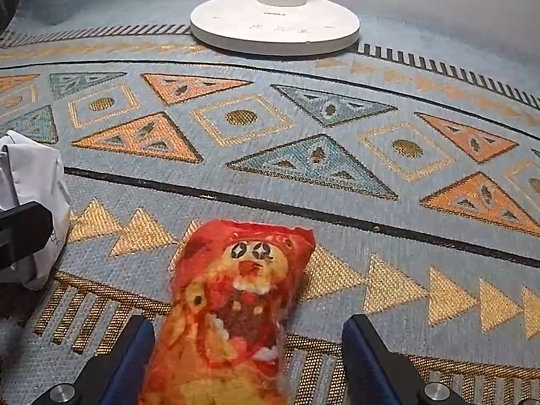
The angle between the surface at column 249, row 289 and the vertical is 87 degrees.
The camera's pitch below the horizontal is 48 degrees.
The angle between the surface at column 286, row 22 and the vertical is 89 degrees.
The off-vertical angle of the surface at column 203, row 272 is 65 degrees.
